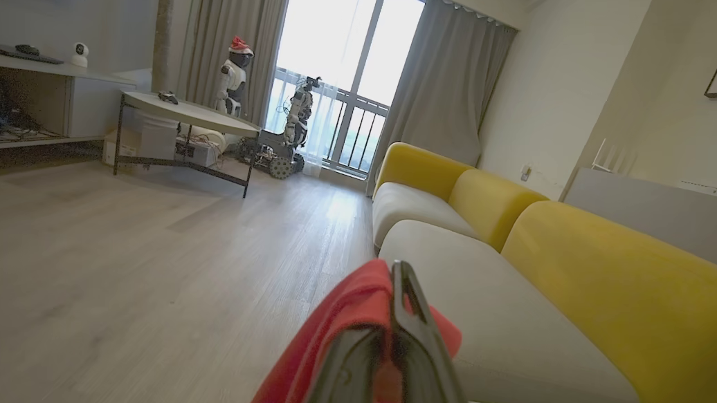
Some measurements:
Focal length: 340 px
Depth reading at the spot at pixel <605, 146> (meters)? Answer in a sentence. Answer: Along the camera's viewing axis, the spot at pixel <605, 146> is 1.84 meters out.
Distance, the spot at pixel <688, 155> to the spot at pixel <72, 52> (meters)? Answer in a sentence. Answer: The spot at pixel <72, 52> lies at a distance from the spot at pixel <688, 155> of about 3.50 meters.
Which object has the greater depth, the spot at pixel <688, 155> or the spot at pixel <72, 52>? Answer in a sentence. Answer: Of the spot at pixel <688, 155> and the spot at pixel <72, 52>, the one with the larger depth is the spot at pixel <72, 52>.
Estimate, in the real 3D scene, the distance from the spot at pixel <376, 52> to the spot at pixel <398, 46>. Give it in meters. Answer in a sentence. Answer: The straight-line distance between the spot at pixel <376, 52> and the spot at pixel <398, 46> is 0.24 meters.
